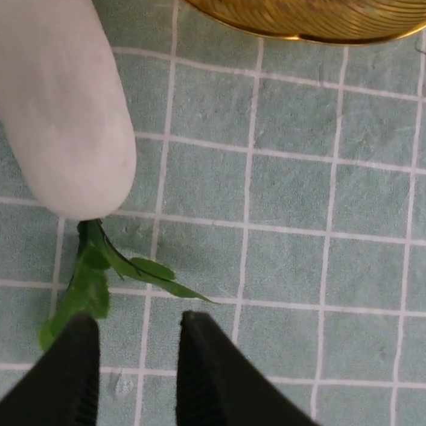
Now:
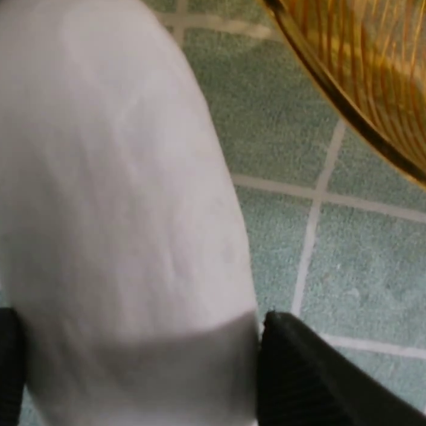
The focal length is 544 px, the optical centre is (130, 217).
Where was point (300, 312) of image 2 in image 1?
[171, 125]
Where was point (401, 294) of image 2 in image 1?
[223, 115]
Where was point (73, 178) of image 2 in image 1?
[38, 7]
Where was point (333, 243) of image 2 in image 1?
[184, 86]
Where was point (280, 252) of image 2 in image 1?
[153, 92]
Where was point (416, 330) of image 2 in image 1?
[234, 136]
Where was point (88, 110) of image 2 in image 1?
out of view
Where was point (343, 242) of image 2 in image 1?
[186, 86]
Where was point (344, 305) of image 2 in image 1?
[192, 122]
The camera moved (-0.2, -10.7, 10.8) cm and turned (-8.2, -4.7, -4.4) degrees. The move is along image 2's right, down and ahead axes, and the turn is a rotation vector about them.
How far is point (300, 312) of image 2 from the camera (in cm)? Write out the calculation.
Match in image 1: (171, 125)
Lens distortion: small
With the camera's turn undone = (171, 125) rotated by (8.2, 4.7, 4.4) degrees = (229, 46)
Disparity in y = 46 − 312 = -266 px
Pixels from centre = 46 − 217 = -171 px
Depth = (focal length × move down − pixels from centre × move ahead) ÷ disparity = (544 × (-10.7) − (-171) × 10.8) ÷ (-266) = (-5820.8 − (-1846.8)) ÷ (-266) = -3974 ÷ (-266) = 14.9 cm
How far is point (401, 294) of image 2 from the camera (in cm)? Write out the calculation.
Match in image 1: (223, 115)
Lens distortion: small
With the camera's turn undone = (223, 115) rotated by (8.2, 4.7, 4.4) degrees = (285, 39)
Disparity in y = 39 − 294 = -255 px
Pixels from centre = 39 − 217 = -178 px
Depth = (focal length × move down − pixels from centre × move ahead) ÷ disparity = (544 × (-10.7) − (-178) × 10.8) ÷ (-255) = (-5820.8 − (-1922.4)) ÷ (-255) = -3898.4 ÷ (-255) = 15.3 cm
